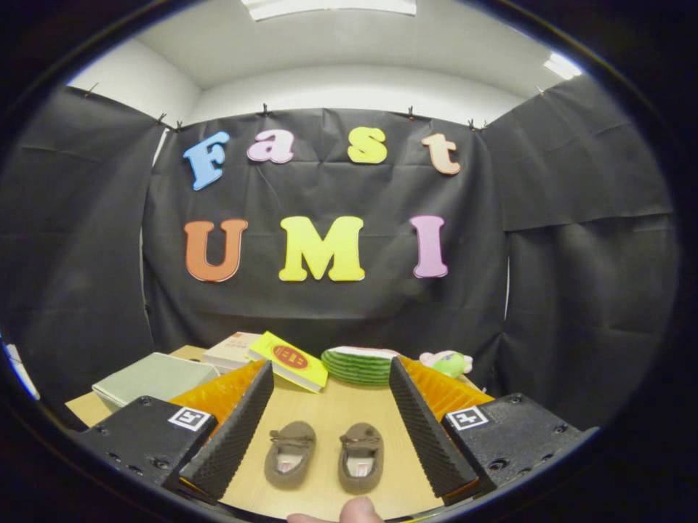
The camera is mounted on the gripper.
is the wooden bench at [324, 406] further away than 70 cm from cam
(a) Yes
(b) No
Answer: b
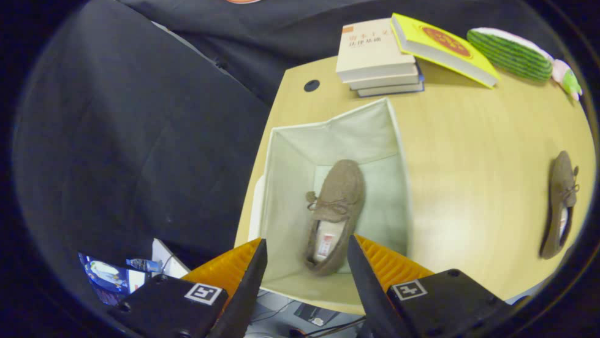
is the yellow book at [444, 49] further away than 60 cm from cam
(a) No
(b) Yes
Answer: a
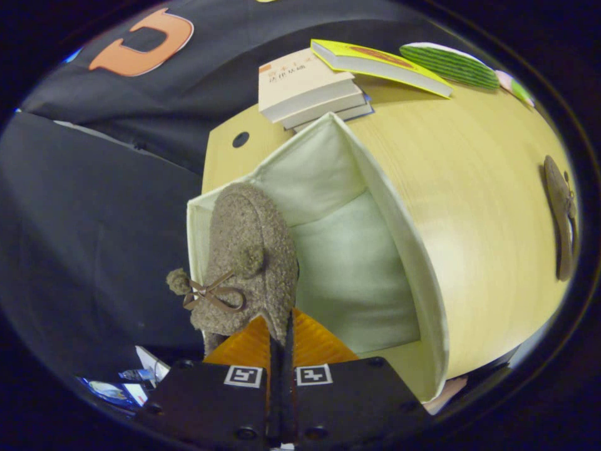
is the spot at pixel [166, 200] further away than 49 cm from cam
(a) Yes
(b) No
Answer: a
